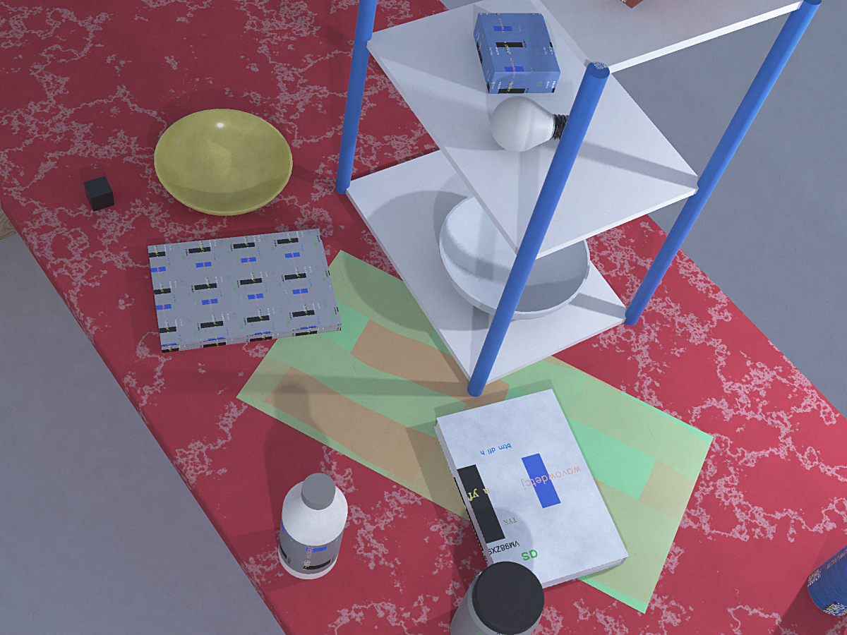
Operator: The bottle seen at <312, 527> and the spot at <29, 266>: which one is nearer to the camera? Use a full sentence.
Robot: Comparing the bottle seen at <312, 527> and the spot at <29, 266>, the smaller distance from the camera belongs to the bottle seen at <312, 527>.
Operator: How much distance separates the camera from the block seen at <99, 193> (metres)? Round it. Use a full sentence.
Robot: The block seen at <99, 193> lies at roughly 1.3 meters from the camera.
Operator: Would you say the book seen at <529, 489> is behind the spot at <8, 51>, depth-wise, from the camera's view?
Robot: No.
Operator: Quick one: depth of the box seen at <516, 53> (metres)? Round it. Use a full sentence.
Robot: Relative to the camera, the box seen at <516, 53> sits at a depth of 1.1 meters.
